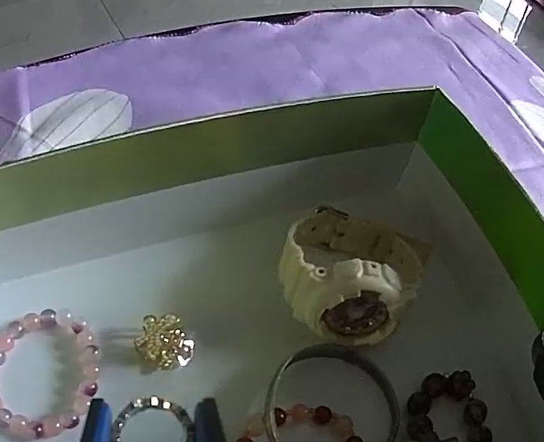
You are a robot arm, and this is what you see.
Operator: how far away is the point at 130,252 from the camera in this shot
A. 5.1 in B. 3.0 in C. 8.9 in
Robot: C. 8.9 in
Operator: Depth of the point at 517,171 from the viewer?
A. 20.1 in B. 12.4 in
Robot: B. 12.4 in
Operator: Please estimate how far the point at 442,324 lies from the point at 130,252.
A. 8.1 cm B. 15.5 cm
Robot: B. 15.5 cm
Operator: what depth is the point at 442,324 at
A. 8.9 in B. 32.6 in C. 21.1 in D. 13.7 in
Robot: A. 8.9 in
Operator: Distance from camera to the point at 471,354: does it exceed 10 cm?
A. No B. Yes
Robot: B. Yes
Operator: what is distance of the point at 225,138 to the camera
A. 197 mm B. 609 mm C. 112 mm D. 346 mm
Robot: A. 197 mm
